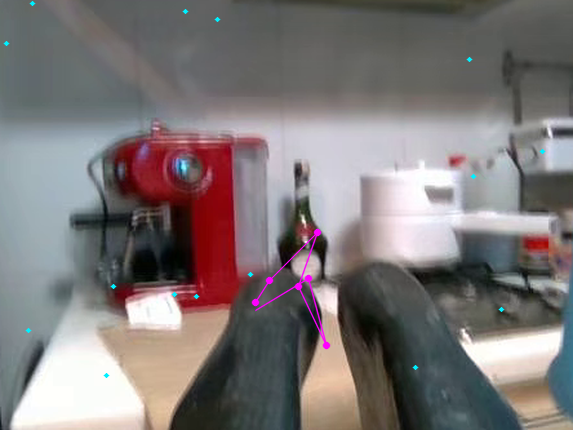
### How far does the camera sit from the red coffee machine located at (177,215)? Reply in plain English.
The camera is 78.6 centimeters from the red coffee machine located at (177,215).

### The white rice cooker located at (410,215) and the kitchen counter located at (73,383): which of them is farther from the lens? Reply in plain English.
The white rice cooker lies farther out.

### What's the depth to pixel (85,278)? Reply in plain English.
About 88.7 centimeters.

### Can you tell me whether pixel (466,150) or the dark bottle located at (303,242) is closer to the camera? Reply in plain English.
The dark bottle located at (303,242), by the look of it.

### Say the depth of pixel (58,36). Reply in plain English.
The camera is 86.3 centimeters from pixel (58,36).

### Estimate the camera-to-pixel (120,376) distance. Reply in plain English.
The depth is 52.4 centimeters.

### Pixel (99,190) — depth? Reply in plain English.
Around 83.2 centimeters.

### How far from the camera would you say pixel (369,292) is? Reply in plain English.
Depth: 8.4 centimeters.

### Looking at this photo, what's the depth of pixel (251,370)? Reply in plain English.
Approximately 6.6 centimeters.

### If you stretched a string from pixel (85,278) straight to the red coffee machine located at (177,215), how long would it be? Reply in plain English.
I get 23.1 centimeters.

